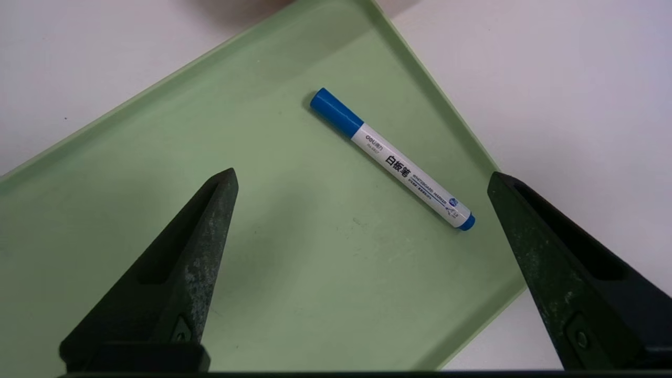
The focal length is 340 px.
[request] Estimate how far from the lens the blue cap at column 337, row 113 is. Roughly is fine. Write numbers in words.
[reply] Twenty-three centimetres.
[request] Looking at this photo, what's the depth of the tray at column 157, row 157? Roughly is fine. Write numbers in words.
[reply] Twenty-three centimetres.
[request] what depth is the point at column 54, row 268 at
Roughly is fine. Write numbers in words.
[reply] Twenty-one centimetres.
[request] The point at column 353, row 246 and the point at column 608, row 350: which is further from the camera?
[reply] The point at column 353, row 246.
[request] the point at column 245, row 297 or the point at column 643, row 224 nearer to camera
[reply] The point at column 245, row 297.
